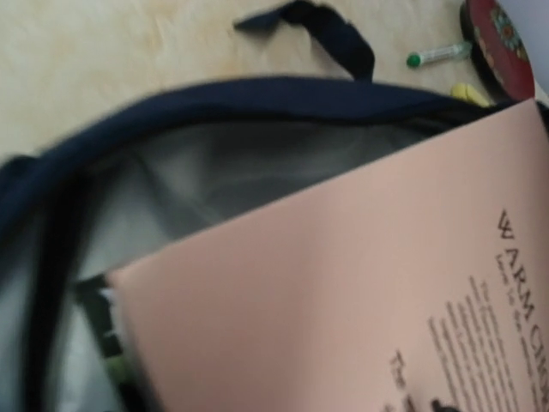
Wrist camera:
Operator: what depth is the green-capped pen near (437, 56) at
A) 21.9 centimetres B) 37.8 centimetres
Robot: B
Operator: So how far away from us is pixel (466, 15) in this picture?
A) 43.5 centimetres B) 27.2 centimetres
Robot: A
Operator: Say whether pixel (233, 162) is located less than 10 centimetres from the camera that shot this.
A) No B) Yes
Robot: A
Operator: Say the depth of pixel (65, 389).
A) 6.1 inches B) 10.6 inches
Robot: A
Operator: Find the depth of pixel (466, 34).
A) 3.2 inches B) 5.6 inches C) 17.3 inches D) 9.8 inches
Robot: C
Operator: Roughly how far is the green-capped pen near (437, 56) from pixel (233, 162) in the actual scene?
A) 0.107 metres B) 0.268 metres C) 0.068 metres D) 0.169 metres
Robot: B
